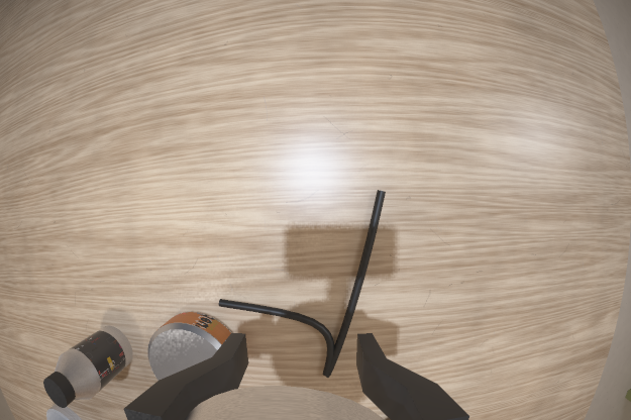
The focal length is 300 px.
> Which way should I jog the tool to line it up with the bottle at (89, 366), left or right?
left
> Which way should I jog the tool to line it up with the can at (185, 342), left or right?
left
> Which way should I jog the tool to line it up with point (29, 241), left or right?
left
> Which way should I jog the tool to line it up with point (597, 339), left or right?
right
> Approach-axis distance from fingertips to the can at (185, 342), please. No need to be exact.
6 centimetres
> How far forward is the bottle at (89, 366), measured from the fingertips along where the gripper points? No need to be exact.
3 centimetres
